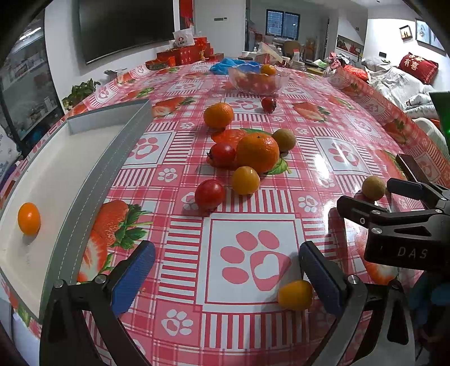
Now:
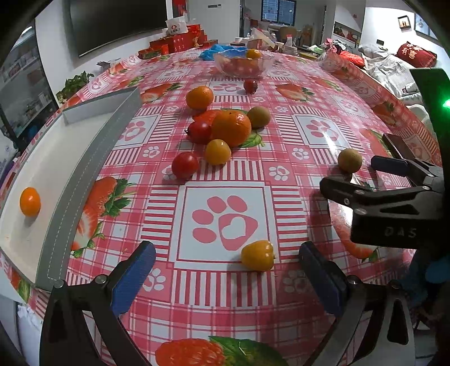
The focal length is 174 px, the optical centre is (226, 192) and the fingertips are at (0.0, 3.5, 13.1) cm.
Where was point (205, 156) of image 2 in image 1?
[230, 184]
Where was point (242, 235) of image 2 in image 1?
[276, 274]
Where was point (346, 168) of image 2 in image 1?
[371, 196]
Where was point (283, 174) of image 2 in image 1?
[312, 205]
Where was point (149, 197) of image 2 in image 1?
[169, 230]
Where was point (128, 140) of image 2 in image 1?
[140, 159]
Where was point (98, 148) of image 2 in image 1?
[108, 163]
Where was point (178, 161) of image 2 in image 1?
[202, 190]
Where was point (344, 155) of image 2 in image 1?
[368, 183]
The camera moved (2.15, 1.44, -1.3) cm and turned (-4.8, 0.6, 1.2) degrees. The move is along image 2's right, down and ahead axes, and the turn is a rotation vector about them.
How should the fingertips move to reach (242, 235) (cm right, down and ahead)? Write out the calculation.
Same point in image 1: (276, 274)
Lens distortion: too large to triangulate
Depth ~ 12.1 cm
Right of the camera = (x - centre x) * depth / focal length = (242 - 226) * 12.1 / 174 = 1.1 cm
Down from the camera = (y - centre y) * depth / focal length = (235 - 192) * 12.1 / 174 = 3.0 cm
From the fingertips = (right, down, depth) - fingertips = (1.1, 3.0, 12.1) - (0.0, 3.5, 13.1) = (1.1, -0.5, -1.0) cm
Between the fingers? yes
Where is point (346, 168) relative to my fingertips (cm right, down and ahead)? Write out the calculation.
Same point in image 1: (371, 196)
Lens distortion: too large to triangulate
Depth ~ 14.5 cm
Right of the camera ~ 12.2 cm
Down from the camera ~ -2.5 cm
From the fingertips = (right, down, depth) - fingertips = (12.2, -2.5, 14.5) - (0.0, 3.5, 13.1) = (12.2, -6.0, 1.4) cm
Between the fingers? no
